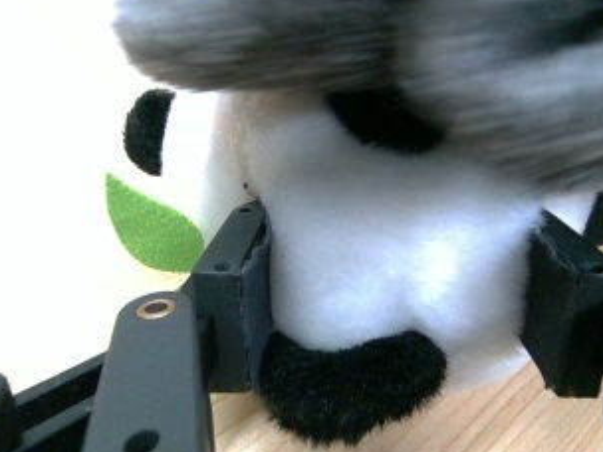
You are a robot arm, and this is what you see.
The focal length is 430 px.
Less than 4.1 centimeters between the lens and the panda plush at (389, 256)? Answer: No
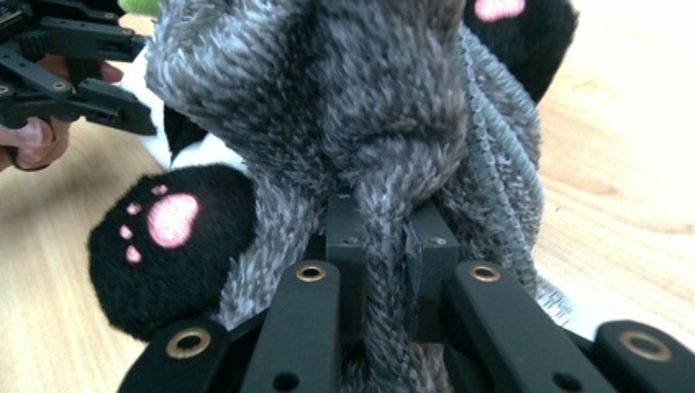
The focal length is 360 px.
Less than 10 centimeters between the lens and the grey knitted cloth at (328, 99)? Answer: Yes
